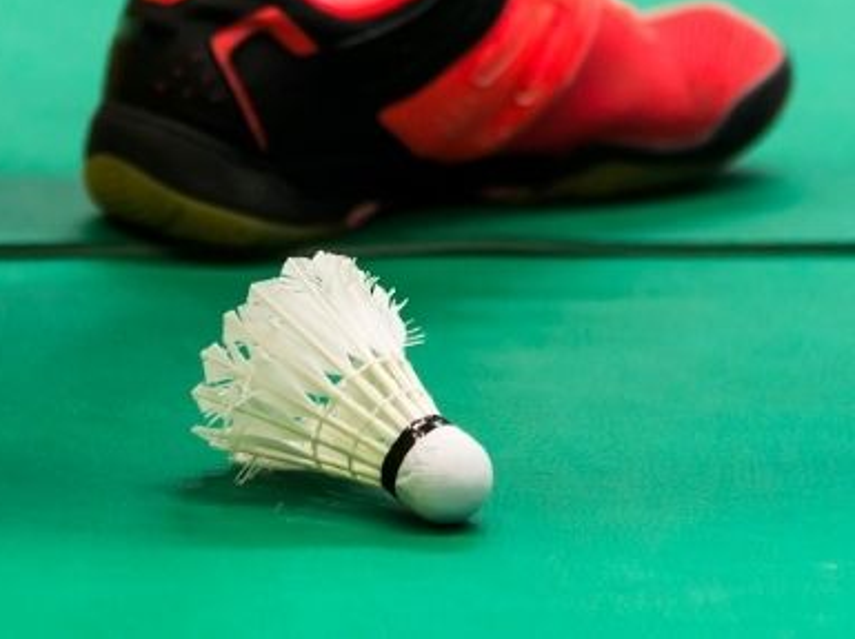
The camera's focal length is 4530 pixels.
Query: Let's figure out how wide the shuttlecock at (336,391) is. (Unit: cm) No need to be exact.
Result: Looks like 7 cm.
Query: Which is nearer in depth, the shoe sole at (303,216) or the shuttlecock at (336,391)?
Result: The shuttlecock is in front.
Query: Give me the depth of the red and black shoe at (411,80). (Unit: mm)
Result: I'd estimate 1690 mm.
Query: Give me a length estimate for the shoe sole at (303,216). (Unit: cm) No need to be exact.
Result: 25 cm, roughly.
